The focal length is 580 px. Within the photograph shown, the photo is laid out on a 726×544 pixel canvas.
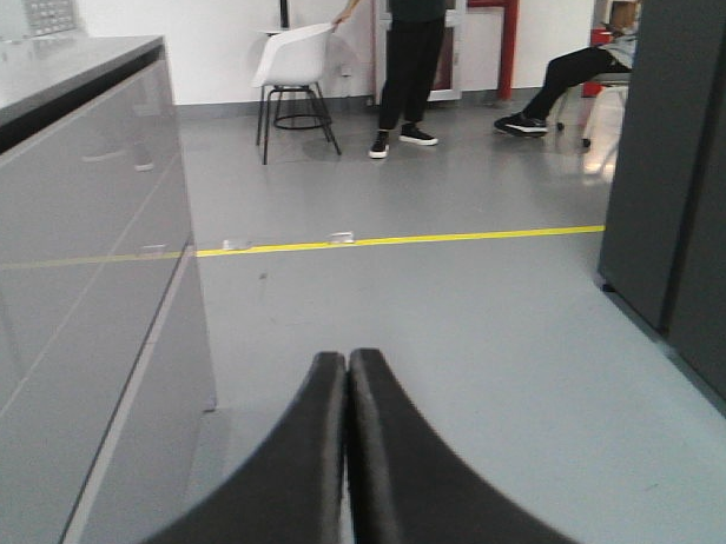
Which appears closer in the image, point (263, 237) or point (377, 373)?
point (377, 373)

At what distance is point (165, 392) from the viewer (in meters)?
1.006

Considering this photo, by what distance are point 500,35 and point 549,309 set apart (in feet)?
10.805

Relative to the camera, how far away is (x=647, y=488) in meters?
1.277

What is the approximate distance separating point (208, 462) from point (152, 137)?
75.8 centimetres

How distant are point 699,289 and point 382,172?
6.445 ft

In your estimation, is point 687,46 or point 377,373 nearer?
point 377,373

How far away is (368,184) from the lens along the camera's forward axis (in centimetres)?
306.5

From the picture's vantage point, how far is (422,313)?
1900mm

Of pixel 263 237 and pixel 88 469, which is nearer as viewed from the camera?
pixel 88 469

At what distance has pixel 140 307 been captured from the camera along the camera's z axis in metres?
0.891

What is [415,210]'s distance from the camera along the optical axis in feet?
8.892

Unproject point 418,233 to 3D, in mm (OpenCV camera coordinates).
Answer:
(236, -162, 2469)

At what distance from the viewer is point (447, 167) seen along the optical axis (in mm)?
3276

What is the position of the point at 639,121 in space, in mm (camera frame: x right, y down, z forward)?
(791, -432, 1689)

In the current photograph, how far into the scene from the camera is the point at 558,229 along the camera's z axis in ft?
8.111

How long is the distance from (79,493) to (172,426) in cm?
41.4

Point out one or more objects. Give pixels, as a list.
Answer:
- standing person (408, 57)
